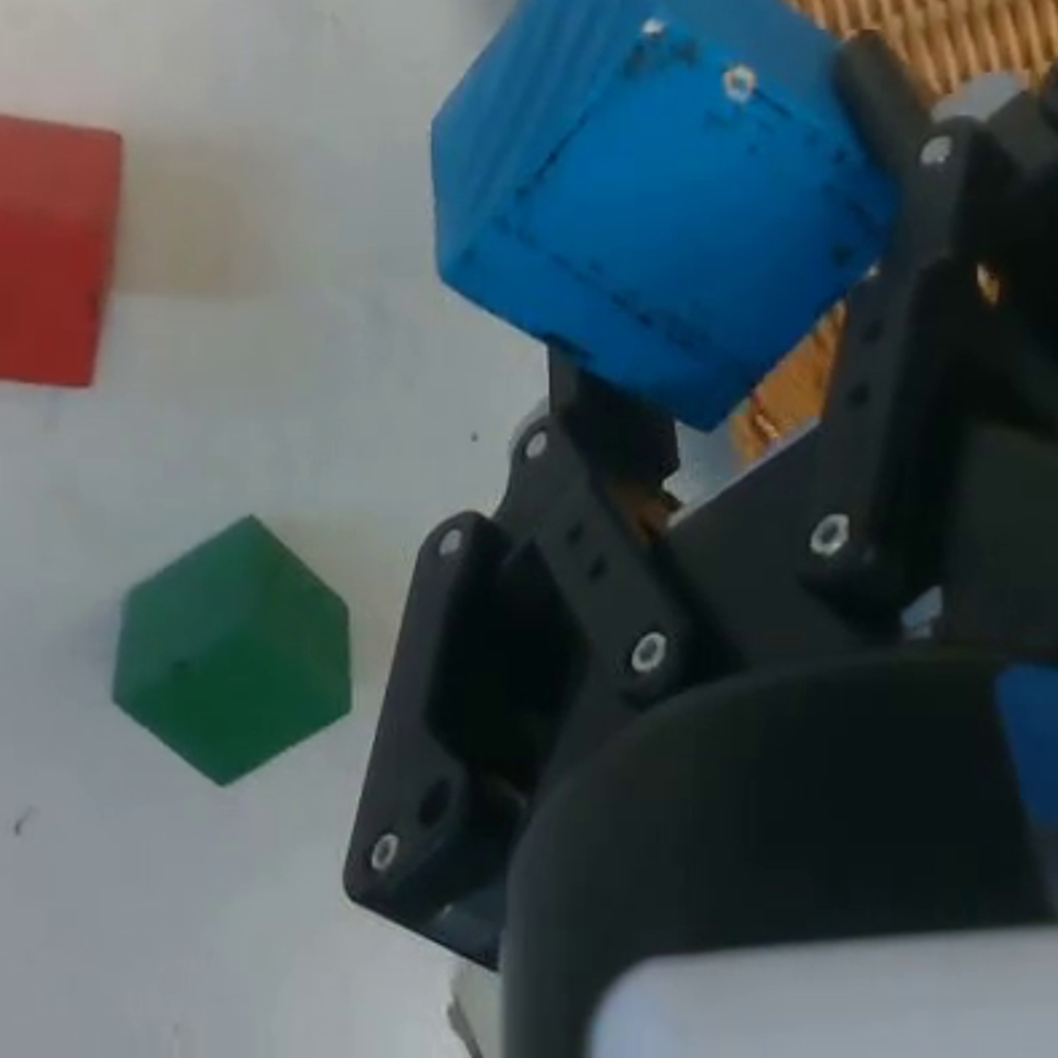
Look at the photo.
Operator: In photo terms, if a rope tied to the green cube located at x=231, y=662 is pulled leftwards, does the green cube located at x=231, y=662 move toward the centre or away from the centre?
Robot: Away from the centre.
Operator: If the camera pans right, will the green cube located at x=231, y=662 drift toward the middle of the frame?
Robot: No.
